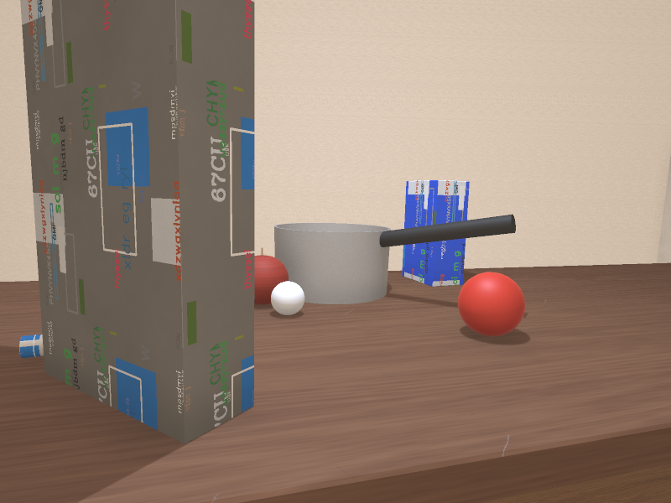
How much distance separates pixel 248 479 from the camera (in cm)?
22.0

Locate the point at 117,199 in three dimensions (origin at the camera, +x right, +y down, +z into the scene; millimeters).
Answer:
(-130, -31, 260)

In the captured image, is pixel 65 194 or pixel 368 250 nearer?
pixel 65 194

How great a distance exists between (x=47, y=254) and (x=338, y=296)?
0.335m

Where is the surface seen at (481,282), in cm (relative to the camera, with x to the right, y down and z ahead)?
(14.8, 3.1, 43.9)

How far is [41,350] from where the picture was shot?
1.197 feet

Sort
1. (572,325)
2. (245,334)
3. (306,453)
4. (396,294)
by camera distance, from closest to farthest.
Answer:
1. (306,453)
2. (245,334)
3. (572,325)
4. (396,294)

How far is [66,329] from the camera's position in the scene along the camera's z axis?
1.021ft

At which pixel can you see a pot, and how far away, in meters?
(360, 254), 0.568 meters

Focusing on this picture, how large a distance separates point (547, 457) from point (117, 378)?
10.60 inches

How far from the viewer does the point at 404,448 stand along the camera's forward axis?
250 mm

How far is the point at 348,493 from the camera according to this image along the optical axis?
0.223 m

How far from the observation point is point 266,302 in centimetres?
54.3

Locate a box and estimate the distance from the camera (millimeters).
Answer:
[429, 210], 697 millimeters

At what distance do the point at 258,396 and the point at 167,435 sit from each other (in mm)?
69

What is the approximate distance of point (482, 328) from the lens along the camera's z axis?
0.437 m

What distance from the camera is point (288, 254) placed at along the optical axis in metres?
0.583

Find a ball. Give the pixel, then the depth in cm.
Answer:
[288, 298], 49.5 cm

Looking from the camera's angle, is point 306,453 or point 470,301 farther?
point 470,301

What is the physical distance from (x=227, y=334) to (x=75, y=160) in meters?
0.150
